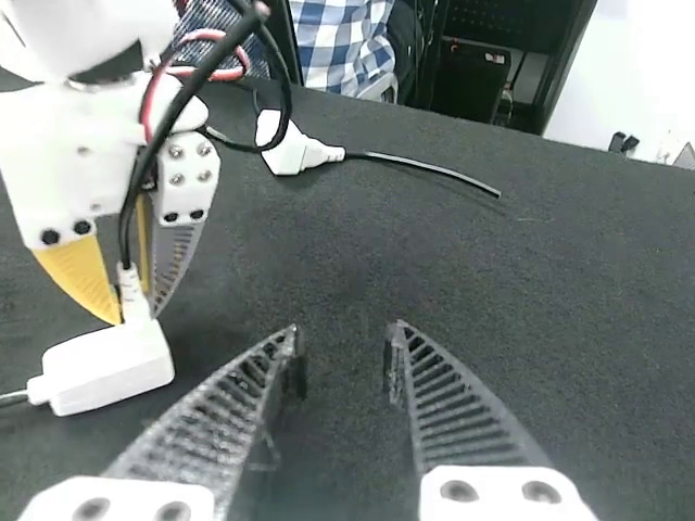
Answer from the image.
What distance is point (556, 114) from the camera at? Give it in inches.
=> 64.0
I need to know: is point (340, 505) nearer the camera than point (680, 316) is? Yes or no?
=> Yes.
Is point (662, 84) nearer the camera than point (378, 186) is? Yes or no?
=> No.
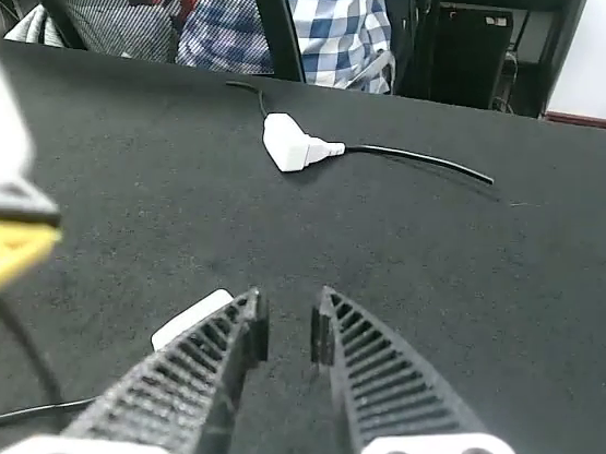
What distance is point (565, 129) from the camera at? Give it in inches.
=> 15.8
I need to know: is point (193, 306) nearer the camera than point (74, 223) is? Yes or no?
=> Yes.
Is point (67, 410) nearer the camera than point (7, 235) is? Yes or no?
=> No.
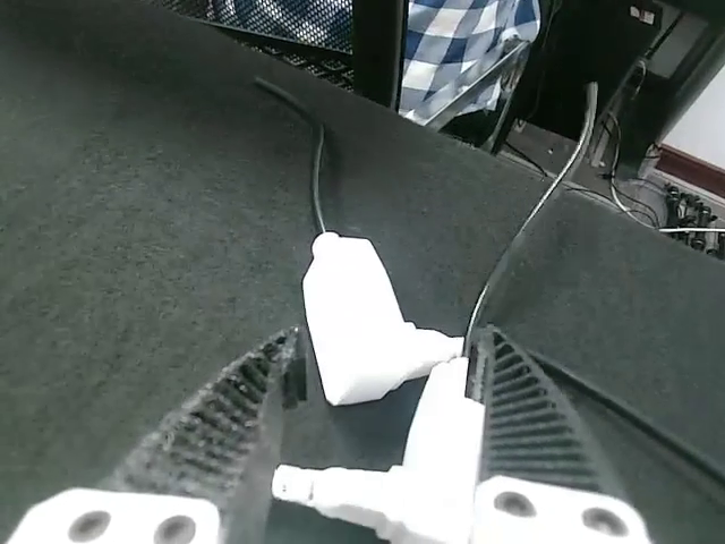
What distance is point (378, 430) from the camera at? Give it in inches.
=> 6.5
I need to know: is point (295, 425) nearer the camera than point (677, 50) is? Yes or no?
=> Yes.
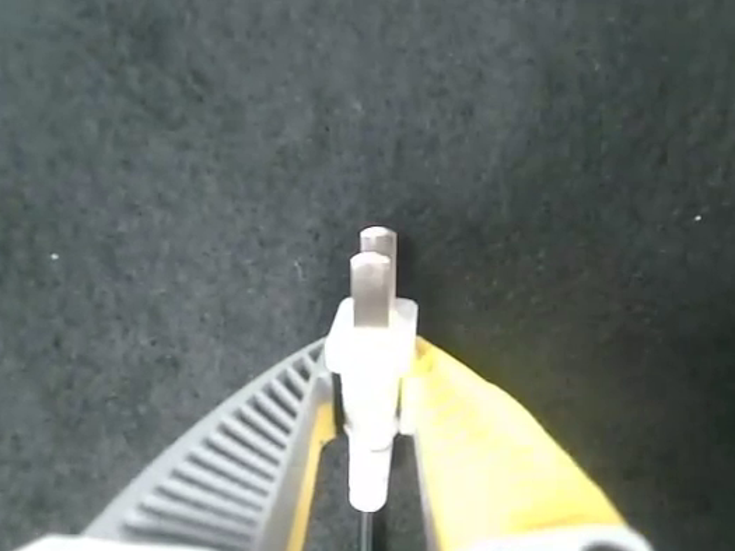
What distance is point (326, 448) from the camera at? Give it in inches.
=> 5.1
